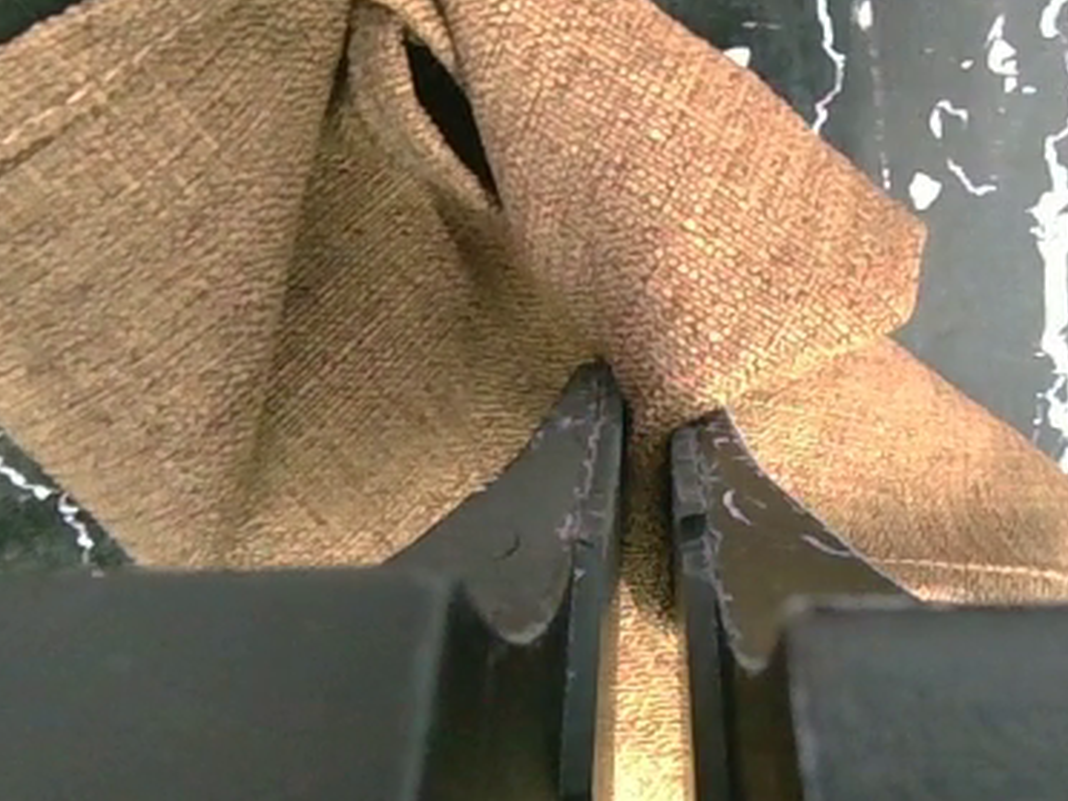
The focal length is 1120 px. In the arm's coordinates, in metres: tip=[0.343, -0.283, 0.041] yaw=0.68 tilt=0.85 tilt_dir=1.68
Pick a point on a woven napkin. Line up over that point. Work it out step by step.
Woven napkin: pixel (294, 245)
Where the gripper would land: (556, 348)
Gap right in the picture ≈ -0.044 m
Gap up in the picture ≈ 0.024 m
Picture right, in the arm's axes = (cos(yaw), sin(yaw)) = (cos(0.68), sin(0.68)) = (0.778, 0.629)
Picture up, in the arm's axes = (-sin(yaw), cos(yaw)) = (-0.629, 0.778)
Move = gap right * picture right + gap up * picture up = -0.044 * (0.778, 0.629) + 0.024 * (-0.629, 0.778) = (-0.049, -0.009) m
Goal = tip + move = (0.343, -0.283) + (-0.049, -0.009) = (0.294, -0.292) m
Distance to move = sqrt((-0.049)^2 + (-0.009)^2) = 0.050 m
Lined up before the move (within 0.02 m)? 0.050 >= 0.02, so no
